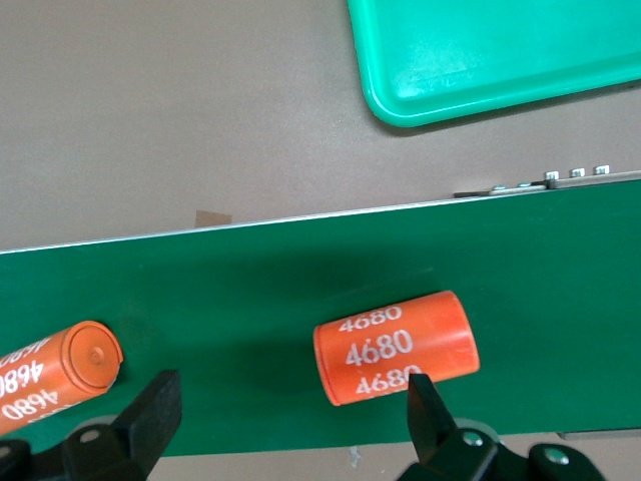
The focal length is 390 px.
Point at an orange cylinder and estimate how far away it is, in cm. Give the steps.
Position in the image: (67, 368)
Edges: (39, 340), (67, 407)
Apparent size = sqrt((67 - 39)**2 + (407 - 340)**2) = 73 px
Actual size ~ 4.3 cm
Depth = focal length * actual size / apparent size = 390 * 4.3 / 73 = 23.0 cm
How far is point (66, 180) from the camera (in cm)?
31.3
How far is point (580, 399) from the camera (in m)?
0.234
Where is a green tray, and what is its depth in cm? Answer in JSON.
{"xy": [439, 60], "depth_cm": 27.9}
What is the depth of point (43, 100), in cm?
30.6
